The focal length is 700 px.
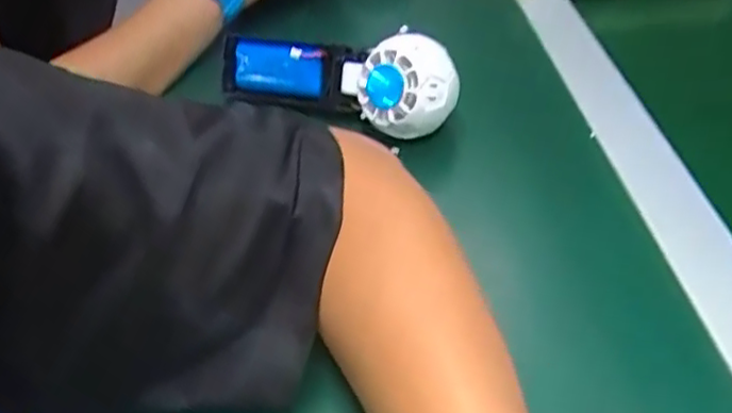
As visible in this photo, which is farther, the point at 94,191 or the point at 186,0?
the point at 186,0

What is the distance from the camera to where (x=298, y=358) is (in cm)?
32.2

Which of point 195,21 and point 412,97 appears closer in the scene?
point 412,97

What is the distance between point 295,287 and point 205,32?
303 millimetres

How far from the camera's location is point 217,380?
1.052 feet

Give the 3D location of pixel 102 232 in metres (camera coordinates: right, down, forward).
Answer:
(-0.092, 0.009, 0.247)

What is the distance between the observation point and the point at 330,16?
0.637 meters

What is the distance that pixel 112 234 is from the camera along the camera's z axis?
24.9 cm

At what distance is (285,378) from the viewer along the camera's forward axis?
12.68 inches

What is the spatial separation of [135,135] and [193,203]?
3.4 centimetres

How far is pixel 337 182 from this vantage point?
12.67 inches

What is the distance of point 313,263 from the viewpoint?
31.3 cm

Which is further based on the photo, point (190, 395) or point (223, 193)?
point (190, 395)

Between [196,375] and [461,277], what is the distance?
128 millimetres

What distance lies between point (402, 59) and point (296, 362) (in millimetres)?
202

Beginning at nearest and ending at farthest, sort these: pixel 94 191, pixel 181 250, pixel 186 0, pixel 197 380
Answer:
pixel 94 191 → pixel 181 250 → pixel 197 380 → pixel 186 0

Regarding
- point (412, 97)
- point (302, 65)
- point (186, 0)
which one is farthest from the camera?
point (186, 0)

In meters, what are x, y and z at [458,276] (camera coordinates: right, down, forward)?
(0.037, 0.028, 0.286)

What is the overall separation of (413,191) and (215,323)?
0.108 metres

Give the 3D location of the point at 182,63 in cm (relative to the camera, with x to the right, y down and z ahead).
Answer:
(-14.7, -11.5, 56.4)

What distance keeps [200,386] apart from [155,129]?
12.1cm

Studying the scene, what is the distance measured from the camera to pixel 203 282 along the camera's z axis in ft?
0.954

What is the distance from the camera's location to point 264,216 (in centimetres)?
30.0
